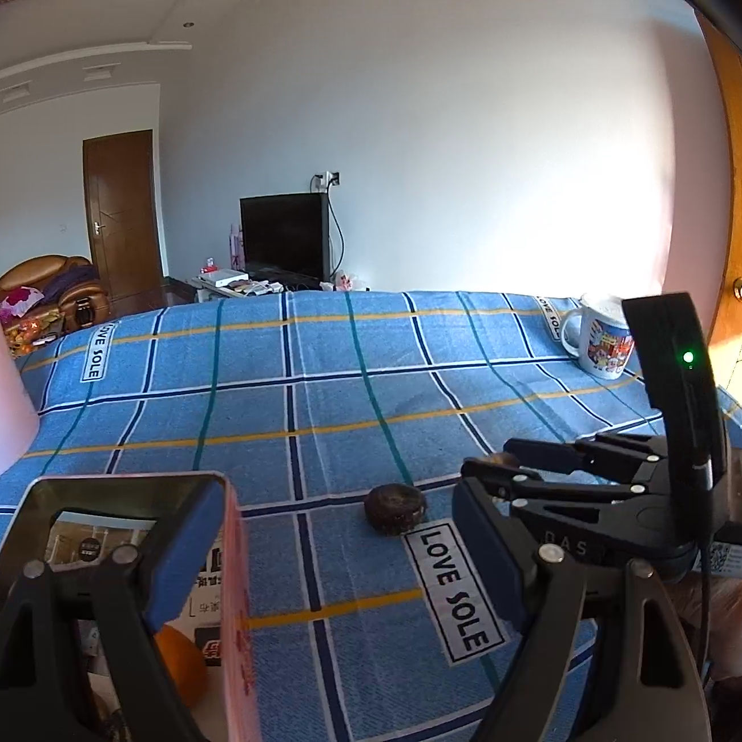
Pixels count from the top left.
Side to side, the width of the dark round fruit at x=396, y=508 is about 3.7 centimetres.
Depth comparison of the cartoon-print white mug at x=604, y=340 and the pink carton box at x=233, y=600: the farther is the cartoon-print white mug.
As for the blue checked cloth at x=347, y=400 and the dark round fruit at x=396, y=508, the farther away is the blue checked cloth.
